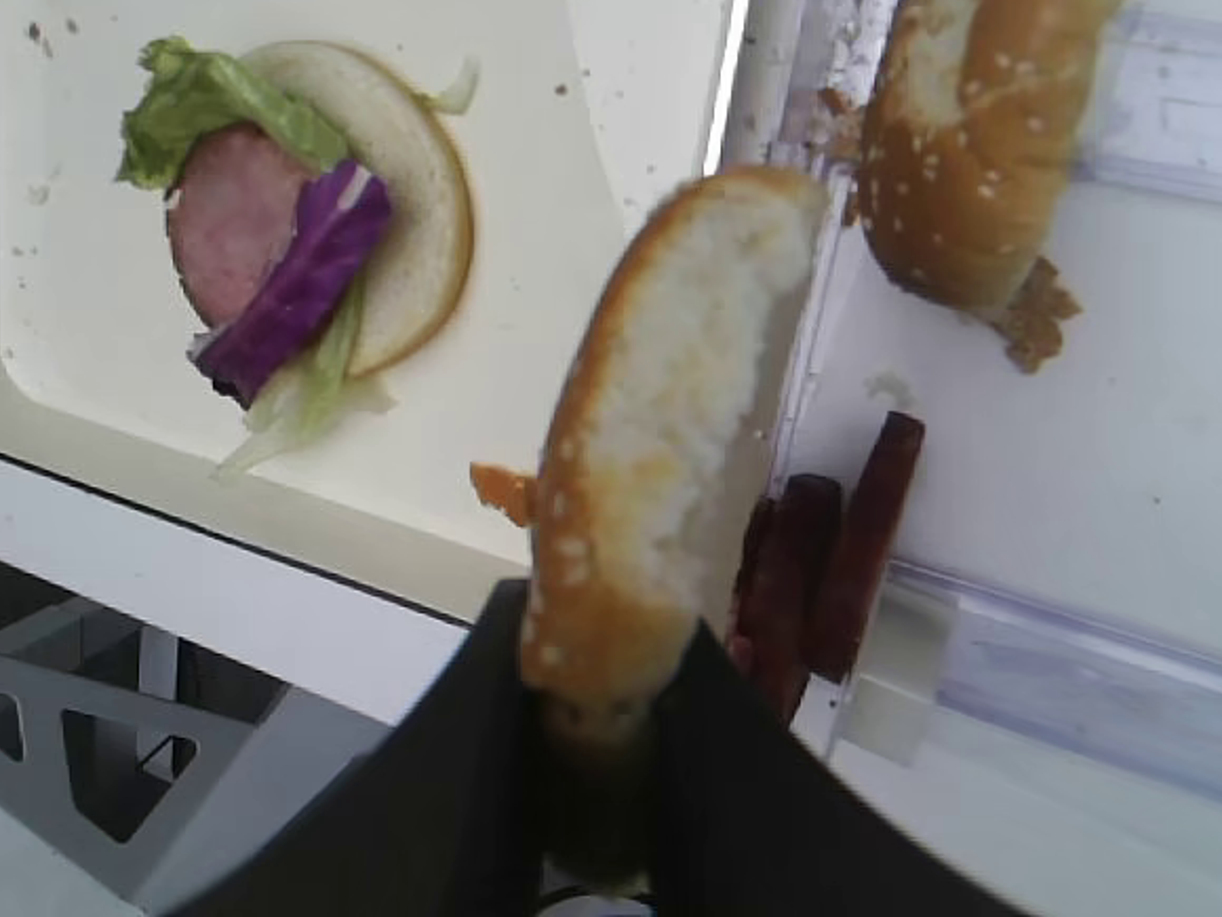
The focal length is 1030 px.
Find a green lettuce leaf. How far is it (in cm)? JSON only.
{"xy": [199, 93], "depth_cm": 25.3}
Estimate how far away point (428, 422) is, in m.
0.30
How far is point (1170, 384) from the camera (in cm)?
22.5
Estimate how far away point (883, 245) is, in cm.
18.6
